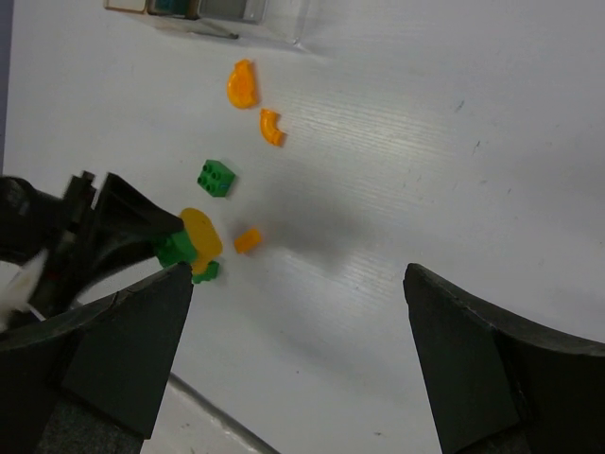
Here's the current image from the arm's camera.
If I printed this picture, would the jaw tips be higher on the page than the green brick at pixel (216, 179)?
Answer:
no
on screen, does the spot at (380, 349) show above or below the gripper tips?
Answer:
below
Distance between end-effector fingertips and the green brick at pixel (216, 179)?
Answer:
289 mm
